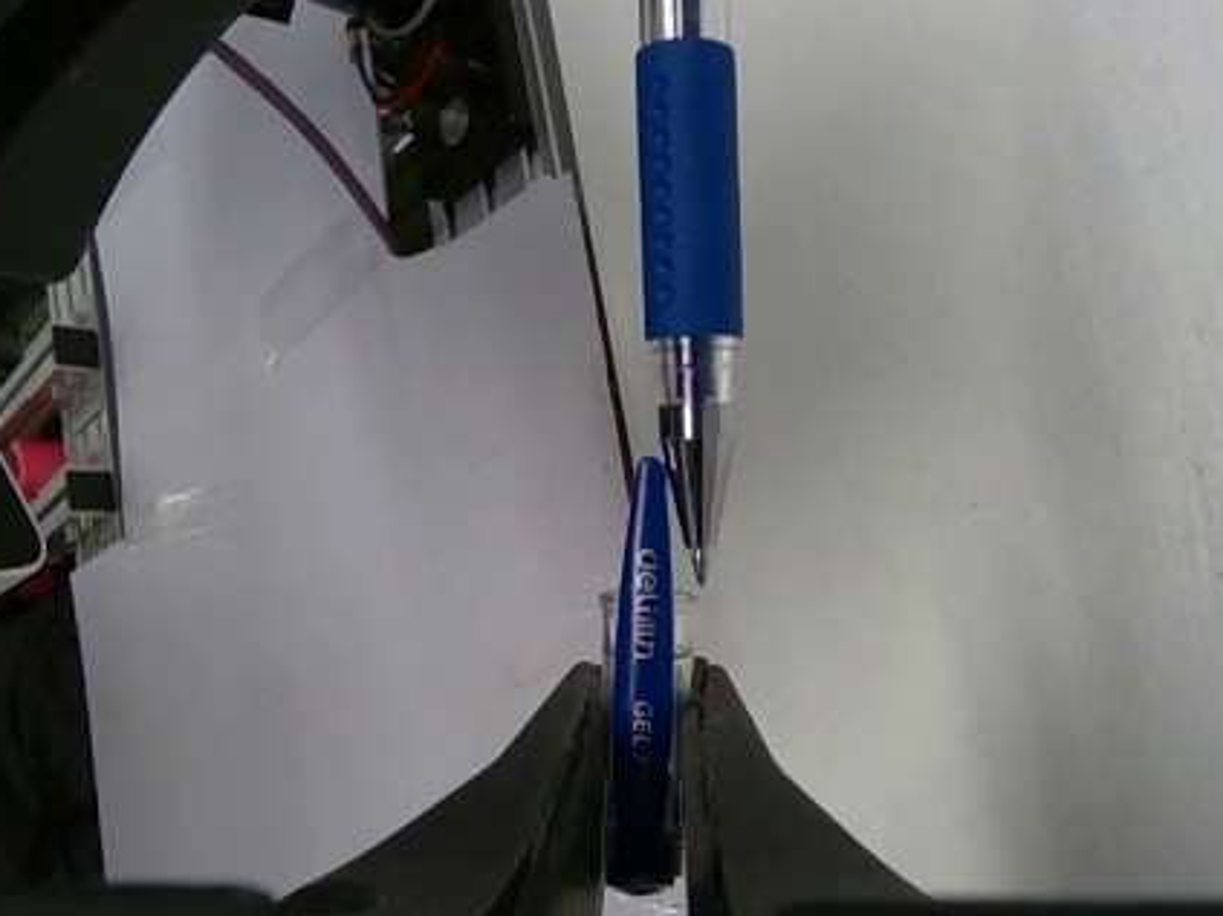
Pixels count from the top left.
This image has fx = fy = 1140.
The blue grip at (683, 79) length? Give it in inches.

It's about 1.1 inches long.

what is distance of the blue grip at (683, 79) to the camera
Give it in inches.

Around 4.4 inches.

